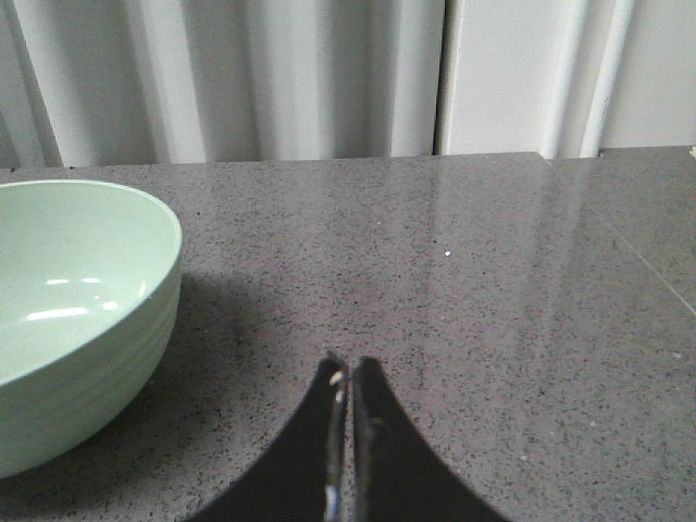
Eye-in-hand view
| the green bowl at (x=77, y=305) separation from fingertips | 30.8 centimetres. |
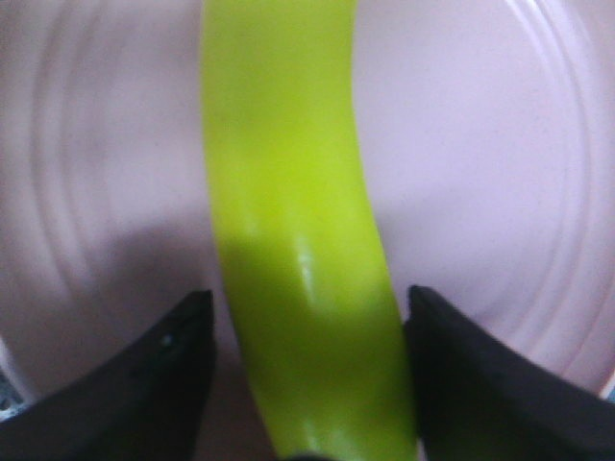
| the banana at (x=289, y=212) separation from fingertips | 4.0 centimetres. |
